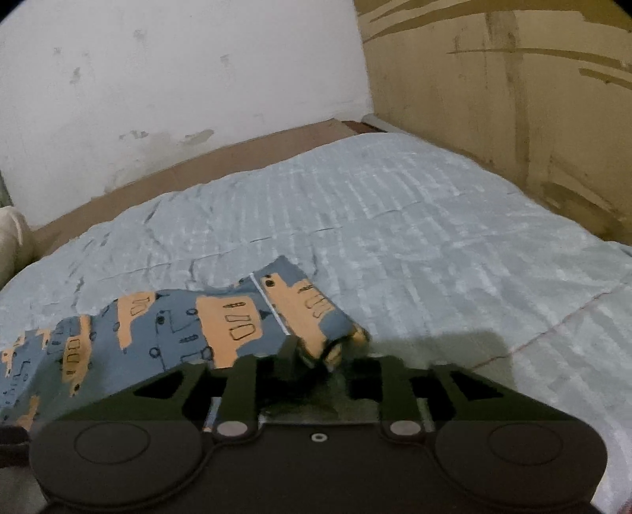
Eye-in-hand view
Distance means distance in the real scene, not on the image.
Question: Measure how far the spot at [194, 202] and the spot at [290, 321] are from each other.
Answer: 35.4 cm.

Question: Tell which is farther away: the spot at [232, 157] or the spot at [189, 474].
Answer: The spot at [232, 157].

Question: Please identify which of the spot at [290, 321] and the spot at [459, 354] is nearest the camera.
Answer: The spot at [459, 354].

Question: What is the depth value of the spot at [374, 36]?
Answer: 86.0 cm.

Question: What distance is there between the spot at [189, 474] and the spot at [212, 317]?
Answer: 16.5 cm.

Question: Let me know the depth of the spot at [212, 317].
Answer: 19.7 cm.

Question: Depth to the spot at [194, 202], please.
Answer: 44.7 cm.

